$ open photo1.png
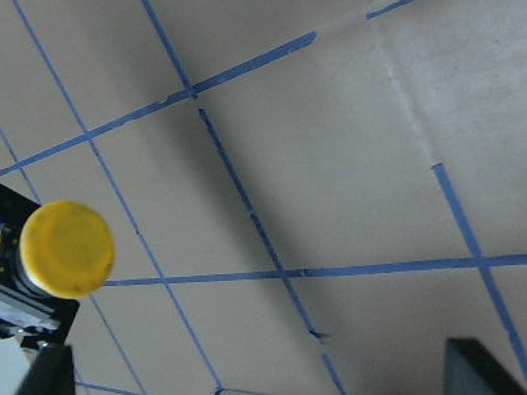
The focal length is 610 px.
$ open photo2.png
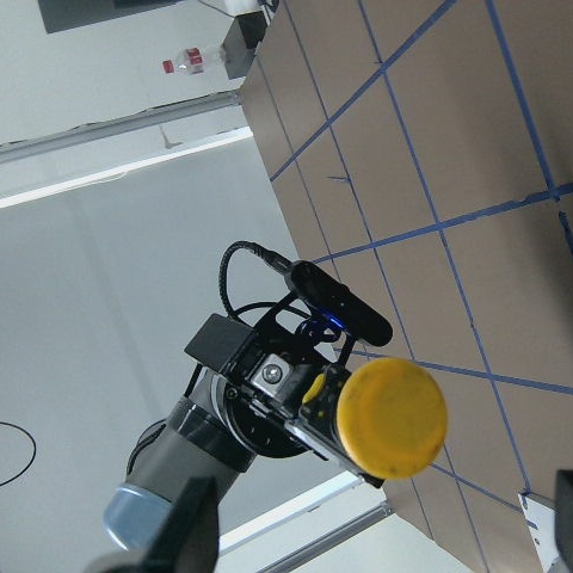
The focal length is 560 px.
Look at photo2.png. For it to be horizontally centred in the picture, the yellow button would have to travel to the left.
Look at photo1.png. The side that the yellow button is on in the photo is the left.
